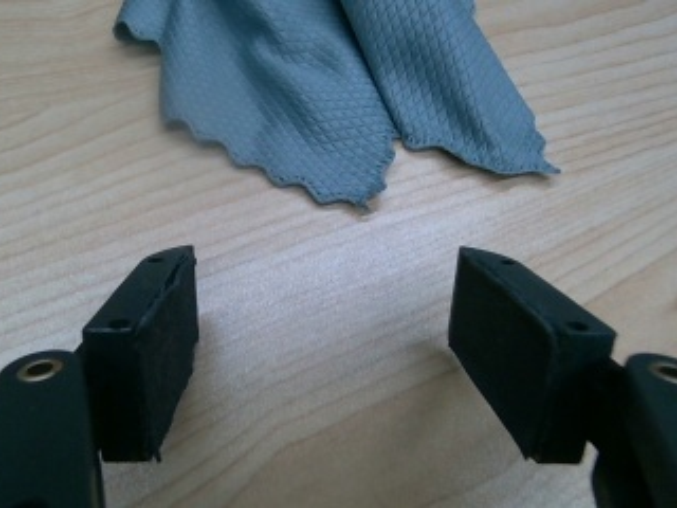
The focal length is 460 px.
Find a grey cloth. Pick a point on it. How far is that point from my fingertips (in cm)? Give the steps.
Where the fingertips would meet: at (323, 280), depth ~ 11.2 cm
Grey cloth: at (305, 79), depth ~ 14.3 cm
Ahead = object depth - fingertip depth = 14.3 - 11.2 = 3.1 cm
Right of the fingertips ~ -0.2 cm
Down from the fingertips ~ -6.1 cm
Straight-line distance = sqrt(ahead**2 + right**2 + down**2) = sqrt(3.1**2 + (-0.2)**2 + (-6.1)**2) = 6.8 cm
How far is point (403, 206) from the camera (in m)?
0.130
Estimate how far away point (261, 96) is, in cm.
14.8
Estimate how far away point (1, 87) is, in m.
0.148
